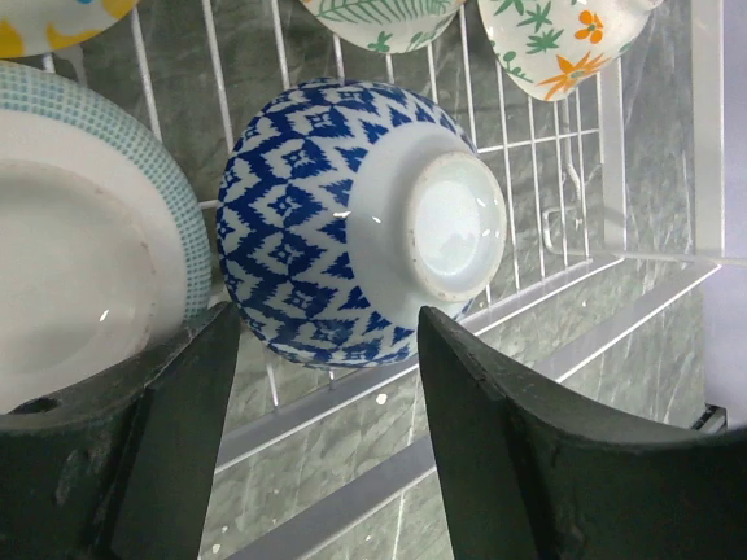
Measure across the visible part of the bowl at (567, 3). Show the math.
Actual size ≈ 8.4 cm
Edges: (483, 19), (647, 19)
Size in pixels = 647 - 483 = 164 px
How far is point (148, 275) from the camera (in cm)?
10.6
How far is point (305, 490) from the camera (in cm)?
26.1
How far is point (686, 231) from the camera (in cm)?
53.5
